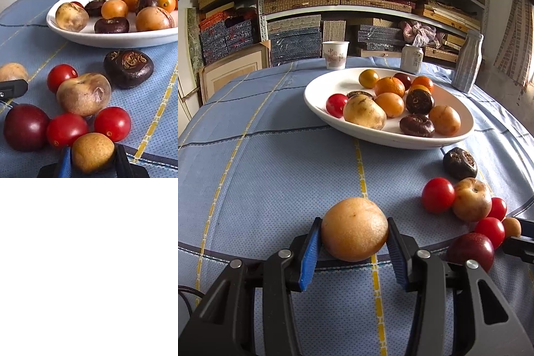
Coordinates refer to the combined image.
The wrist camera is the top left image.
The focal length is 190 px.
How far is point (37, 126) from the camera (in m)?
0.135
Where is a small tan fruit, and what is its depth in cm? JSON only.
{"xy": [93, 153], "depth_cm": 11.4}
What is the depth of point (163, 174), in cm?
11.6
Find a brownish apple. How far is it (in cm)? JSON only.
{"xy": [84, 94], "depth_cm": 14.4}
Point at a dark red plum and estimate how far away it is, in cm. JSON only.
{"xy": [26, 128], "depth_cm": 13.3}
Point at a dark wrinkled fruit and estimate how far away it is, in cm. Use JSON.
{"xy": [128, 68], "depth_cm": 16.6}
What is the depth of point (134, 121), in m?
0.153
